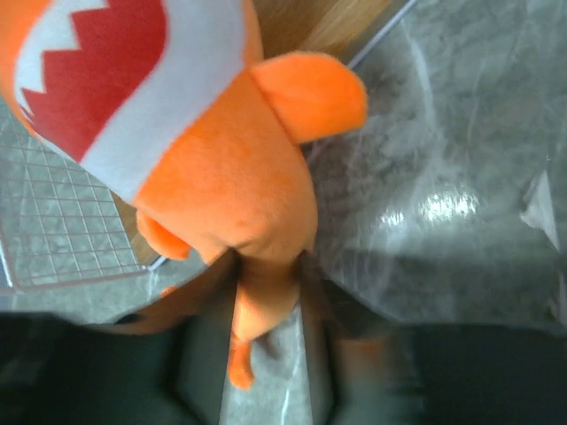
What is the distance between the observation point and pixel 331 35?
0.499 feet

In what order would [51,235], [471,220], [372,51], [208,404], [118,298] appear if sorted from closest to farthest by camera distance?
[208,404]
[471,220]
[372,51]
[118,298]
[51,235]

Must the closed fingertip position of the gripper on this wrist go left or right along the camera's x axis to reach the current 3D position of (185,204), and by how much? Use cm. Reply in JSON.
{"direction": "left", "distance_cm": 3.0}

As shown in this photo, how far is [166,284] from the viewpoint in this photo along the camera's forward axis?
23.5cm

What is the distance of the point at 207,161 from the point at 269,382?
0.129m

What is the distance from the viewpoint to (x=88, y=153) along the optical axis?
0.126m

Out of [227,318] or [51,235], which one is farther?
[51,235]

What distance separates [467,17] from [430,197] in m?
0.071

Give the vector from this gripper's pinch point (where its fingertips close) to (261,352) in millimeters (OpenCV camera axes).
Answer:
(-5, 58, 40)

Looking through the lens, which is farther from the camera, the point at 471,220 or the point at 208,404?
the point at 471,220

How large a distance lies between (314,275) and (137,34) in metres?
0.095

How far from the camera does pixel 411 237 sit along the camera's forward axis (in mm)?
145

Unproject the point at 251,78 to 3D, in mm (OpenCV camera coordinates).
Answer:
(-11, -47, 118)

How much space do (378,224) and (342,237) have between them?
0.018 meters

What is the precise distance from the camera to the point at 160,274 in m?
0.238

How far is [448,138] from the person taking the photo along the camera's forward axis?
0.137 m

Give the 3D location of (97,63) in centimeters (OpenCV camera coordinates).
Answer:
(-6.0, -4.9, 11.2)

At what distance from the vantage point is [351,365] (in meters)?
0.044

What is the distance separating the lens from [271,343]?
186mm

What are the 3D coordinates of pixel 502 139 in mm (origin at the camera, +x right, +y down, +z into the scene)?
(81, -28, 127)

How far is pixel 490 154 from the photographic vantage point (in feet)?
0.423

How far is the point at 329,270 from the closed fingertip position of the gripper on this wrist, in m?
0.035

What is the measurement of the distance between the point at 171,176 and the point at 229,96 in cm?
3.5

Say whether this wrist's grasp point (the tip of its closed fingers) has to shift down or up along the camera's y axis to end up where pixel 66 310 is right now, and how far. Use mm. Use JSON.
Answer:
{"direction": "down", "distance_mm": 70}

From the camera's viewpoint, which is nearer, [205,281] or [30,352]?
[30,352]

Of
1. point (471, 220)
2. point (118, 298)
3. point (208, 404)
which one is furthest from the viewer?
point (118, 298)

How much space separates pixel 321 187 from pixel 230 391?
0.132 meters
